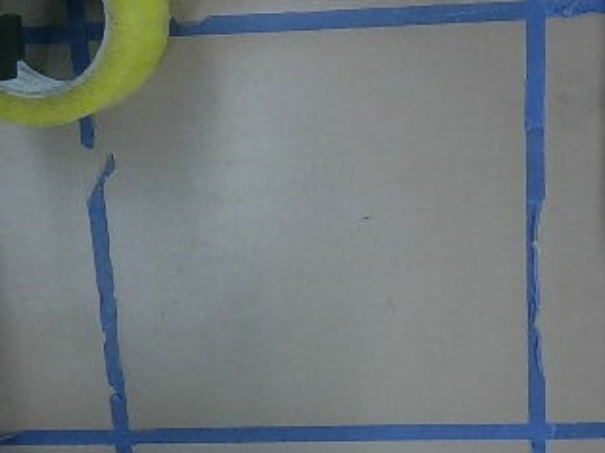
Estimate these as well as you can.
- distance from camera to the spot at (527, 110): 45.3cm
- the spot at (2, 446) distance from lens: 55.2cm
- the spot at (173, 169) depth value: 49.2cm
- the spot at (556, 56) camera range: 44.4cm
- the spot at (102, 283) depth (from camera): 51.6cm
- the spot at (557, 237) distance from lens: 46.7cm
